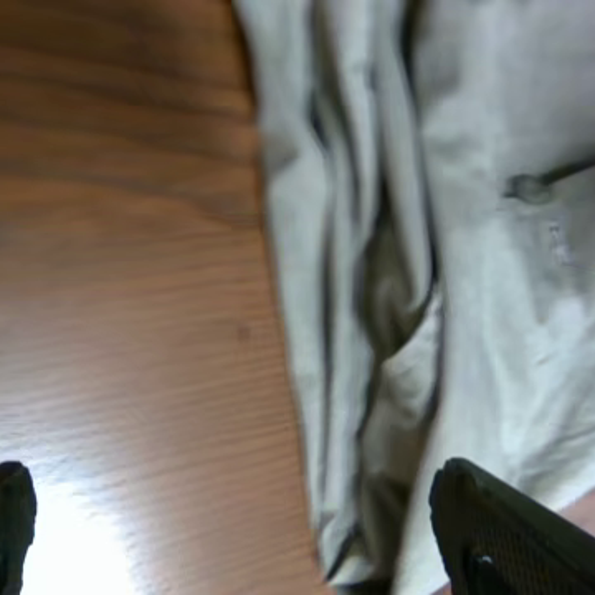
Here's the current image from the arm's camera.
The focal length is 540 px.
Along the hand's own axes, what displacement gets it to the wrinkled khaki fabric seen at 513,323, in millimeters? 132 to the right; 50 down; 152 forward
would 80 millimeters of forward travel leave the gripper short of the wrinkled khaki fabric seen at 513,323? Yes.
